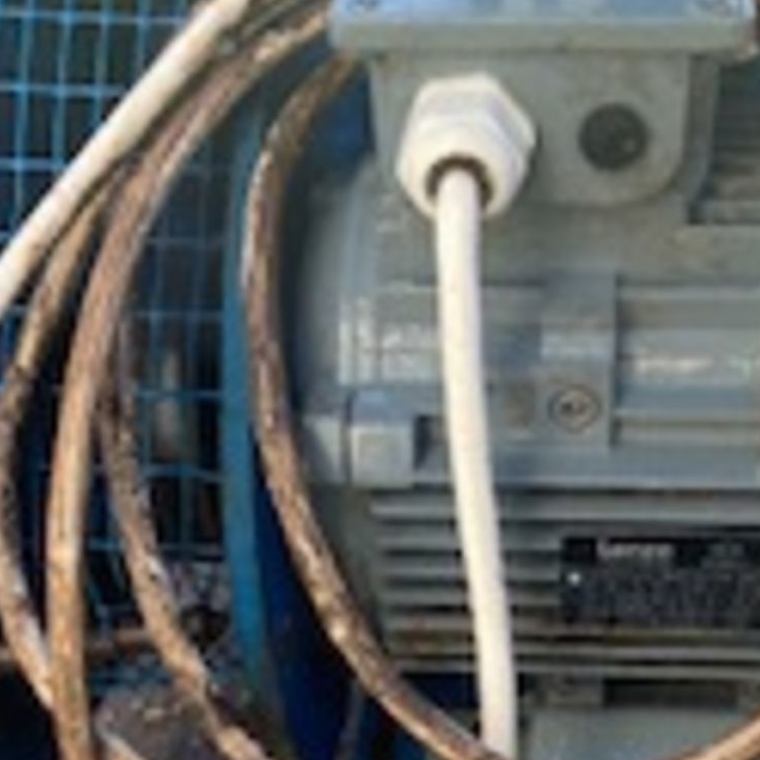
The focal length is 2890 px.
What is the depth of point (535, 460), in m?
1.018
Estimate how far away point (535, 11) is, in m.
0.945
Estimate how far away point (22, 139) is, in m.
1.104
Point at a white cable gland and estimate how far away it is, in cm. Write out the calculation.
Pixel: (465, 141)
Edges: (396, 154), (536, 133)
Size in pixels = sqrt((536 - 396)^2 + (154 - 133)^2) = 142 px
Physical size: about 4.6 cm
Distance = focal length * physical size / size in pixels = 2890 * 4.6 / 142 = 93.6 cm
